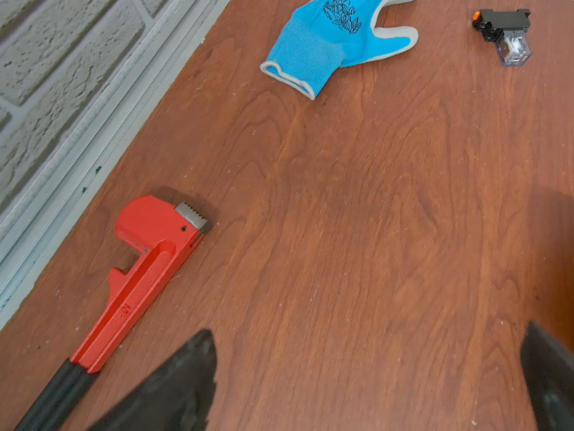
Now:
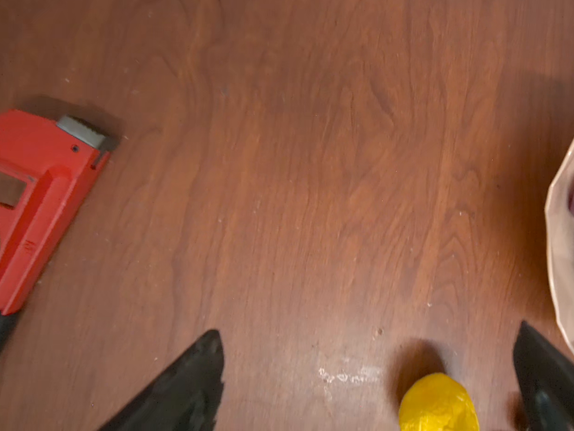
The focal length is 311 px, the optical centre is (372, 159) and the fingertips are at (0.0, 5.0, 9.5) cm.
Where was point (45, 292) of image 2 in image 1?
[122, 357]
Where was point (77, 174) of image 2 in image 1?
[179, 250]
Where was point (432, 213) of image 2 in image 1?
[473, 318]
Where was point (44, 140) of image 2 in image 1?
[163, 220]
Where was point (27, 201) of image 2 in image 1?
[137, 268]
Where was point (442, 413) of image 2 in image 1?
out of view
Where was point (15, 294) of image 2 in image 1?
[102, 354]
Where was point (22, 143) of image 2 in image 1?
[147, 221]
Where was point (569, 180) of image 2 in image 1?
out of view
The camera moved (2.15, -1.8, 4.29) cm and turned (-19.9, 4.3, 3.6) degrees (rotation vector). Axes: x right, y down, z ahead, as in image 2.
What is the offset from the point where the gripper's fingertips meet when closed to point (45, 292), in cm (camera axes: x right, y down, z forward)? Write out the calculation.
Match in image 1: (122, 357)
Lens distortion: small
Corrected for the turn = (122, 357) rotated by (19.9, -4.3, -3.6) degrees = (132, 249)
Parallax in x = 132 - 45 = 87 px
Pixels from centre = 132 - 372 = -240 px
Depth = (focal length * move right - pixels from centre * move ahead) / parallax = (311 * 2.15 - (-240) * 4.29) / 87 = (668.65 - (-1029.6)) / 87 = 1698.25 / 87 = 19.5 cm
Right of the camera ≈ -20.5 cm
Down from the camera ≈ 7.8 cm
Offset = (right, down, depth) - fingertips = (-20.5, 7.8, 19.5) - (0.0, 5.0, 9.5) = (-20.5, 2.8, 10.0) cm
Would closing now pinch that exact spot? no
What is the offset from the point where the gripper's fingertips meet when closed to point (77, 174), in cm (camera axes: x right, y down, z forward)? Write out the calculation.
Match in image 1: (179, 250)
Lens distortion: small
Corrected for the turn = (179, 250) rotated by (19.9, -4.3, -3.6) degrees = (158, 154)
Parallax in x = 158 - 77 = 81 px
Pixels from centre = 158 - 372 = -214 px
Depth = (focal length * move right - pixels from centre * move ahead) / parallax = (311 * 2.15 - (-214) * 4.29) / 81 = (668.65 - (-918.06)) / 81 = 1586.71 / 81 = 19.6 cm
Right of the camera = (x - centre x) * depth / focal length = (77 - 372) * 19.6 / 311 = -18.6 cm
Down from the camera = (y - centre y) * depth / focal length = (174 - 159) * 19.6 / 311 = 0.9 cm
Offset = (right, down, depth) - fingertips = (-18.6, 0.9, 19.6) - (0.0, 5.0, 9.5) = (-18.6, -4.1, 10.1) cm
Would closing now pinch that exact spot? no
